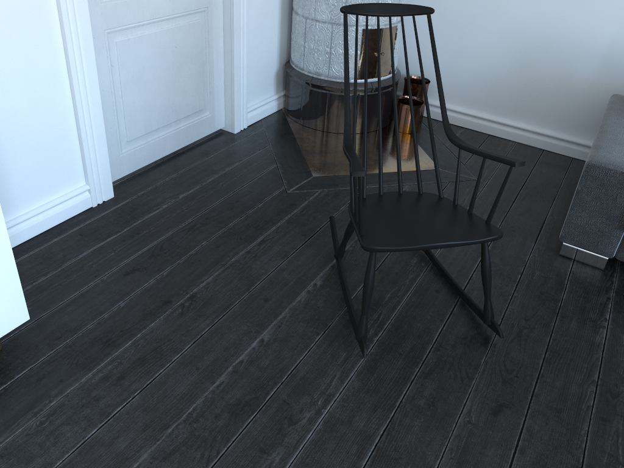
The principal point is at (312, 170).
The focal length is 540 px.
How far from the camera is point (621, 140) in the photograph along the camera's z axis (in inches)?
93.4

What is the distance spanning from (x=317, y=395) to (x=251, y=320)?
15.4 inches

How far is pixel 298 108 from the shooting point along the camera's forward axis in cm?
346

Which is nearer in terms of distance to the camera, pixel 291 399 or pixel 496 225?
pixel 291 399

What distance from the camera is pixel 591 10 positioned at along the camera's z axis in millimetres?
2982

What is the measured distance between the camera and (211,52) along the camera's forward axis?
119 inches

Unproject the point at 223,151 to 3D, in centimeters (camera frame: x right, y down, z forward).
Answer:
(-51, -11, 310)

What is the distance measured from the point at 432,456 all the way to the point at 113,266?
1.38m

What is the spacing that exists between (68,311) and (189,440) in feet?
2.34

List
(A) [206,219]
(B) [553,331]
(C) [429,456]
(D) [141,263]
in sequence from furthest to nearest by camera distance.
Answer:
(A) [206,219] > (D) [141,263] > (B) [553,331] > (C) [429,456]

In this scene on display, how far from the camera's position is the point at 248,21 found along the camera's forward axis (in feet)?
10.3

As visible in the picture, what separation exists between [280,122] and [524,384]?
2.20 meters

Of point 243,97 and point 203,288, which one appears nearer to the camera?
point 203,288

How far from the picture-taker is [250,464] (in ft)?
4.86

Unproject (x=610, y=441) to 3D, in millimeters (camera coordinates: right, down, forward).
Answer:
(898, 817, 1615)

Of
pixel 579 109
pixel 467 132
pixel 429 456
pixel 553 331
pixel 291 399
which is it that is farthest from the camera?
pixel 467 132

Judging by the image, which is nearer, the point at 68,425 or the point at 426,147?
the point at 68,425

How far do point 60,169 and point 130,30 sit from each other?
711 millimetres

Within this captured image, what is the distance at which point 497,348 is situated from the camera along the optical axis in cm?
191

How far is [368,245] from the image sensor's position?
1.74 meters

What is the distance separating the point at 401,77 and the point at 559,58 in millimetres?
1021

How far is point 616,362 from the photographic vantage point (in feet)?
6.20

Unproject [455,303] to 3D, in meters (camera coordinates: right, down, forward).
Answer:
(0.56, 0.52, 2.10)
